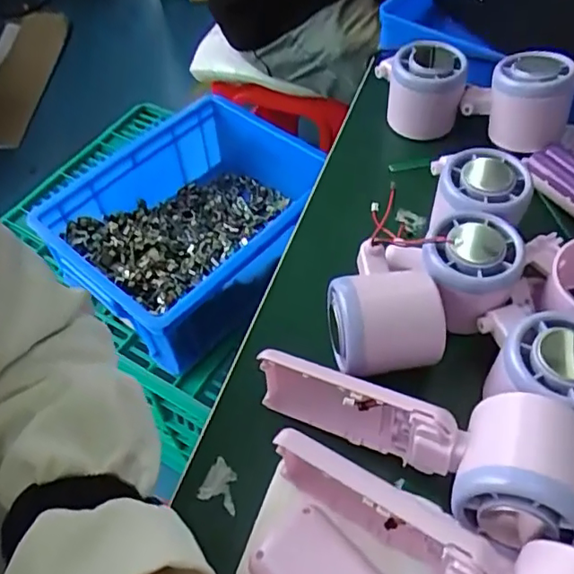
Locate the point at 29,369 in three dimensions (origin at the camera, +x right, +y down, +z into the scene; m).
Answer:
(-0.145, 0.047, 0.319)

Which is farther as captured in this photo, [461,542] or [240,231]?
[240,231]

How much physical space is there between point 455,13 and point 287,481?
436 millimetres

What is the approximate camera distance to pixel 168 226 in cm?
77.3

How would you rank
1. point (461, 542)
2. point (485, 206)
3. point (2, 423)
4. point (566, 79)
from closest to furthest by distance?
point (461, 542) → point (2, 423) → point (485, 206) → point (566, 79)

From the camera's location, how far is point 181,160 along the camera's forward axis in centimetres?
84.3

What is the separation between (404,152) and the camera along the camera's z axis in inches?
17.94

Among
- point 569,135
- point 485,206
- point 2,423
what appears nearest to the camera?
point 2,423

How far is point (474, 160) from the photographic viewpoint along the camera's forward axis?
35.5 cm

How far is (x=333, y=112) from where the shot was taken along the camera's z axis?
910mm

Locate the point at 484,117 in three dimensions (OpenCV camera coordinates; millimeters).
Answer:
(147, -126, 423)

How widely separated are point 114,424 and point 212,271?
0.393 m

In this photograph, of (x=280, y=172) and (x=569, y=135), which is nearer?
(x=569, y=135)

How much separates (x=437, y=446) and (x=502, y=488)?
3.7cm

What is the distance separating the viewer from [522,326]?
0.291 metres

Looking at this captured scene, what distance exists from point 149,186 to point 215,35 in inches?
12.70

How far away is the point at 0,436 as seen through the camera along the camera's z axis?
29.8 centimetres

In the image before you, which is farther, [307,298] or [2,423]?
[307,298]

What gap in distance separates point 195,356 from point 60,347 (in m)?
0.370

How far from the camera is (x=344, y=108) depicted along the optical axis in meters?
0.883

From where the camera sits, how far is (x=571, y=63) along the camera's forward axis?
387mm

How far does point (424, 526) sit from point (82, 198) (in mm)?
634

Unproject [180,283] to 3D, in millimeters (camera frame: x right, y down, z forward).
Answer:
(-126, -4, 675)
